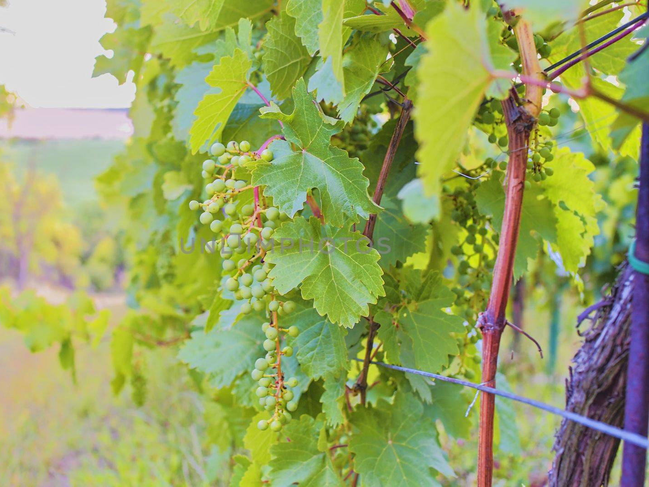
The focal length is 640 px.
I'd like the distance from the camera to the serrated grape leaf at pixel (x=312, y=164). Reply in plain English.
I'd say 17.4 inches.
camera to the reddish vine stem at pixel (x=370, y=230) distance pls
Reply in plain English.
That's 18.8 inches.
How far does the reddish vine stem at pixel (x=370, y=230) sit from the serrated grape leaf at pixel (x=312, y=164)? Reply in plain English.
The distance is about 2.8 inches.
What is the depth value of the bunch of grapes at pixel (x=249, y=263)? Reply in plain English.
18.4 inches.
